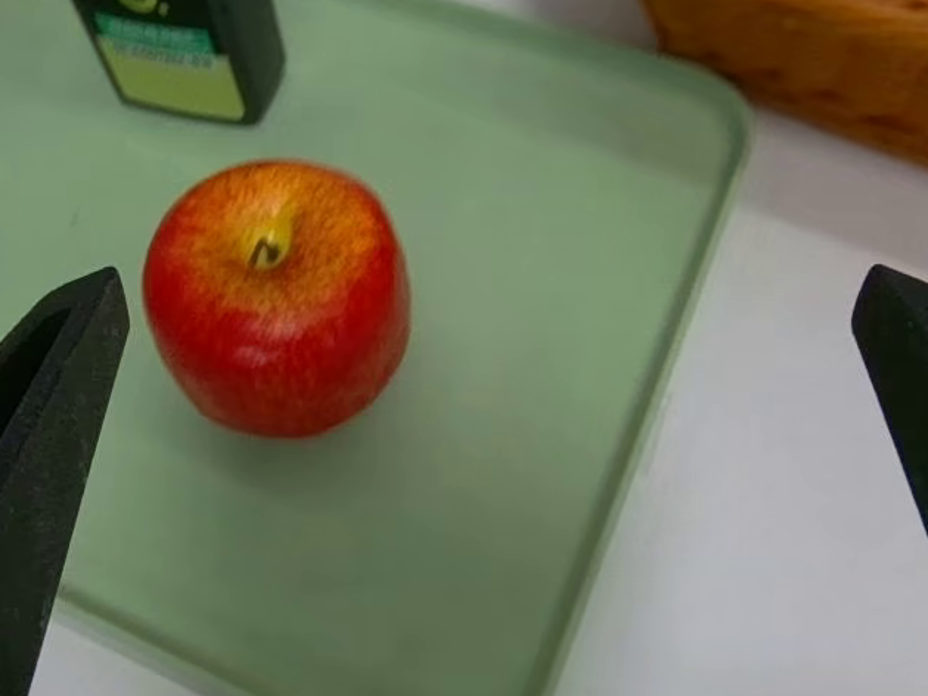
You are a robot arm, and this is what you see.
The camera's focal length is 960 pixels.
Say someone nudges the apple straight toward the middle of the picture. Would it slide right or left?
right
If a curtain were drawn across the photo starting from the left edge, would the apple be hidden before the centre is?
yes
